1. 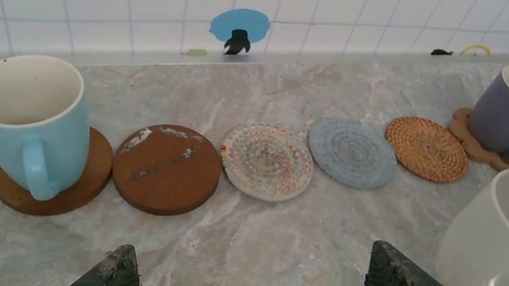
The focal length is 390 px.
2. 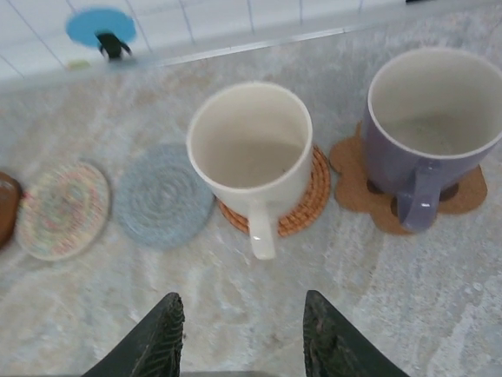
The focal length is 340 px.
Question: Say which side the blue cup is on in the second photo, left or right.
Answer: right

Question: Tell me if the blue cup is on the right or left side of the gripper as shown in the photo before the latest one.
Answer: left

